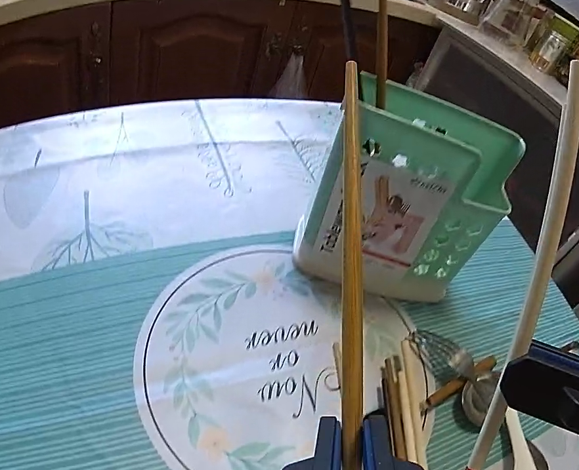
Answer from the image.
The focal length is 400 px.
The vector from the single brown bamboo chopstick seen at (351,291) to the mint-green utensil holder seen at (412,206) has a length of 13 cm.
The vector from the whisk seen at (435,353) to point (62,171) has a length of 37 cm.
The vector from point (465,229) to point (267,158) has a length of 22 cm.
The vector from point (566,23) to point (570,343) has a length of 88 cm.
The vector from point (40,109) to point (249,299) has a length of 67 cm.
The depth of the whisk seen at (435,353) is 28 cm.
